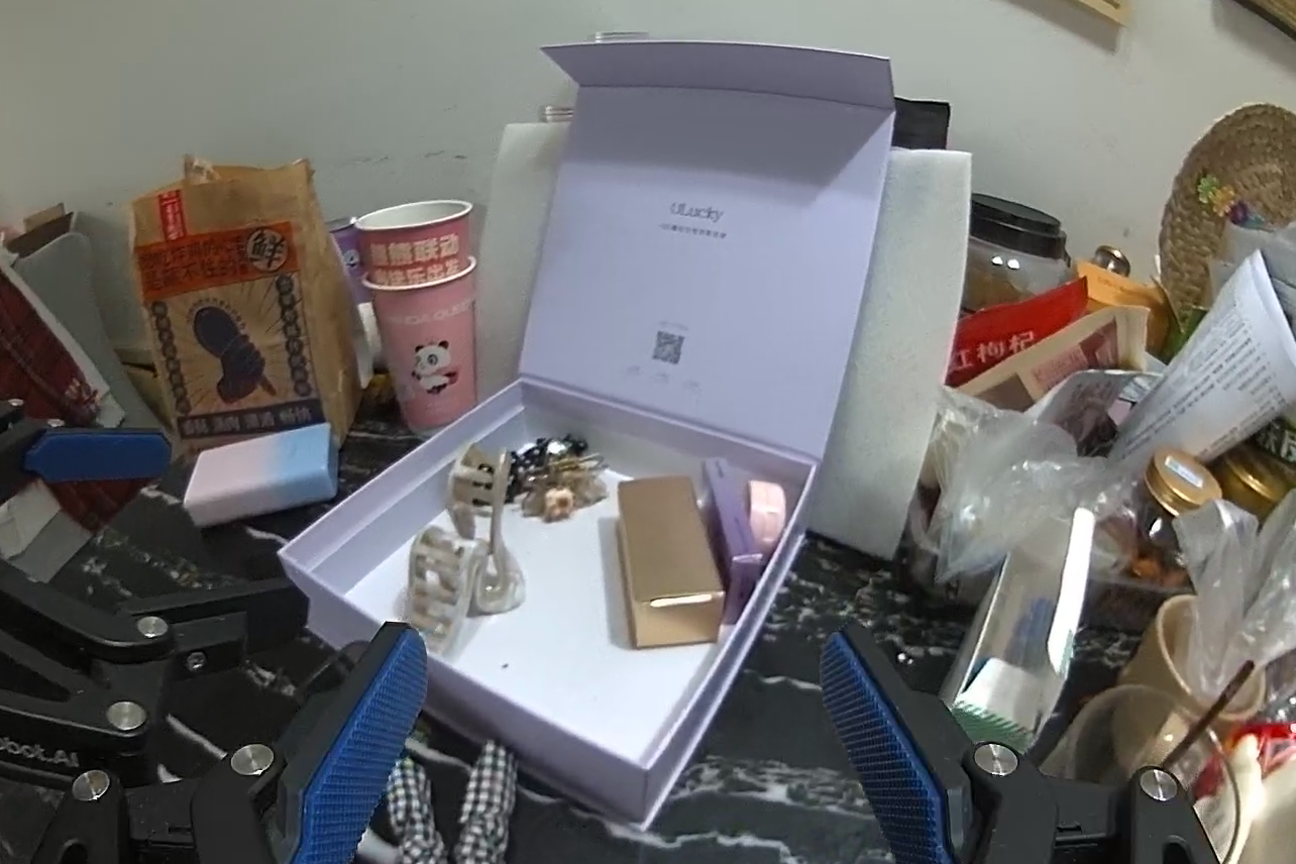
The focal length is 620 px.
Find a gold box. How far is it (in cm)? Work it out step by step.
Location: (673, 580)
Opposite edges: (622, 566), (712, 555)
Apparent size = √((712 − 622)² + (566 − 555)²) = 91 px
Physical size ≈ 4.8 cm
Depth = focal length × physical size / apparent size = 620 × 4.8 / 91 = 32.7 cm
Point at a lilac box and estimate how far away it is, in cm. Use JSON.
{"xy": [707, 243], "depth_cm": 37.4}
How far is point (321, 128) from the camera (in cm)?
63.7
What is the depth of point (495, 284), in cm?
45.9
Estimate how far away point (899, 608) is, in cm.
34.6
